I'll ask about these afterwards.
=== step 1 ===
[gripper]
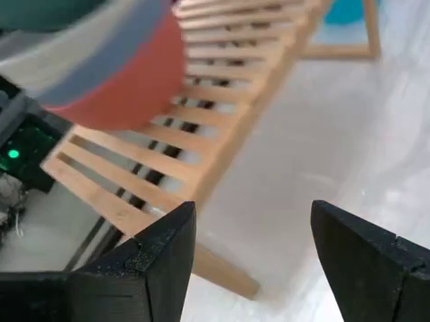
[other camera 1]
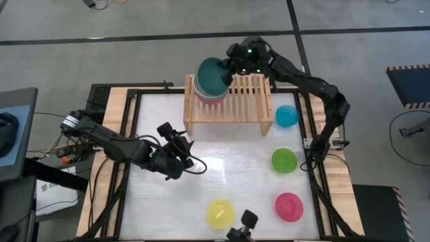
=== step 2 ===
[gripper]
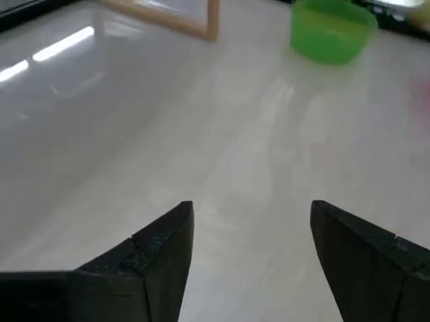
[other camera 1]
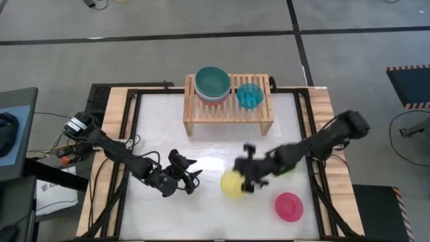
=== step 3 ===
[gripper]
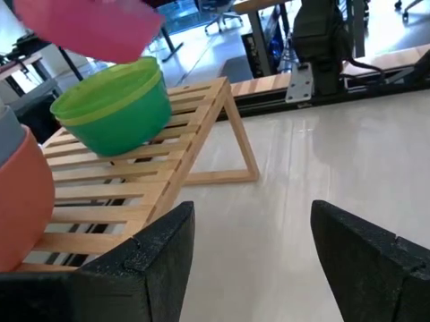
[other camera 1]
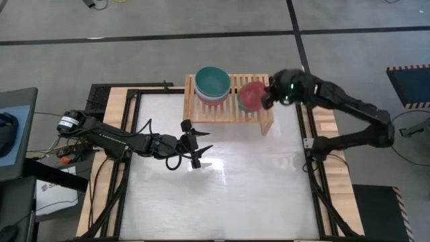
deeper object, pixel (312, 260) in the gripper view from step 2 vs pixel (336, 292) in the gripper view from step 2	pixel (312, 260) in the gripper view from step 2
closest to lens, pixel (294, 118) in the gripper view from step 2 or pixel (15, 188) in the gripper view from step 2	pixel (15, 188) in the gripper view from step 2
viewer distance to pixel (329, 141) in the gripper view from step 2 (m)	0.328
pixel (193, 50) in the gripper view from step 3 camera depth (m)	3.790
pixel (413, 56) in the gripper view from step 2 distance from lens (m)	0.475
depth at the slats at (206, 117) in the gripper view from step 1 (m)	0.260
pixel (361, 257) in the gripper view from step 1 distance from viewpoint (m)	0.072
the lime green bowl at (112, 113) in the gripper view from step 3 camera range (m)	0.277
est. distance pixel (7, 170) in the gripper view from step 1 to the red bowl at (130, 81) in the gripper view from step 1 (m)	2.550
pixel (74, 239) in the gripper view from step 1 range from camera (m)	1.777
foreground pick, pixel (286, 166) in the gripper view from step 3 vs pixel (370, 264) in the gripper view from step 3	pixel (370, 264) in the gripper view from step 3
